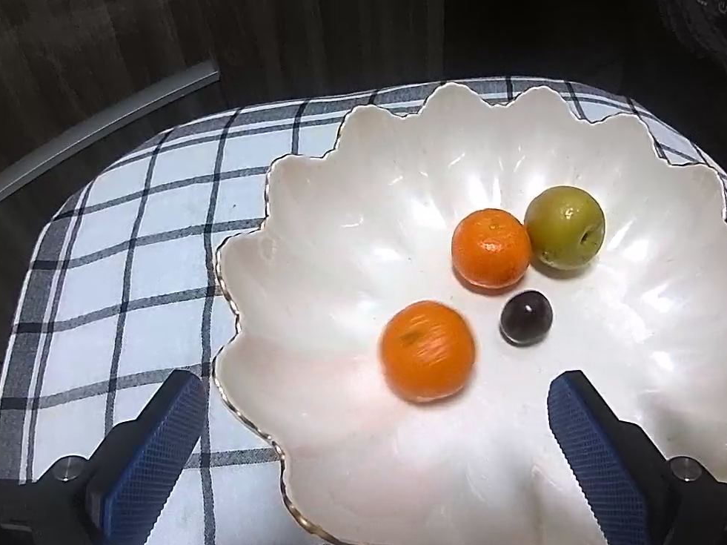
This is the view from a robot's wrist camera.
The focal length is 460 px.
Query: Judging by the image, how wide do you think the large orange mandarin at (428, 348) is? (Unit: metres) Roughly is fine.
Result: My estimate is 0.04 metres.
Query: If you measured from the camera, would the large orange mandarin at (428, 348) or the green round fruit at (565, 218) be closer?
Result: The large orange mandarin is the nearer one.
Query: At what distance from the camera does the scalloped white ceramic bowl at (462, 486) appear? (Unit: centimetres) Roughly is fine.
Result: Somewhere near 18 centimetres.
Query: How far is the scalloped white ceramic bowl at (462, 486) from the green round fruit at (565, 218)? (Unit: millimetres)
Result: Roughly 146 millimetres.
